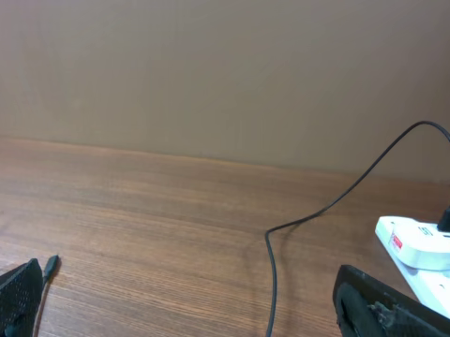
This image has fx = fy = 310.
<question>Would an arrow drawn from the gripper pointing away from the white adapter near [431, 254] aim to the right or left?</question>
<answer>left</answer>
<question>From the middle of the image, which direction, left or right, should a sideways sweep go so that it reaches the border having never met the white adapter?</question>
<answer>left</answer>
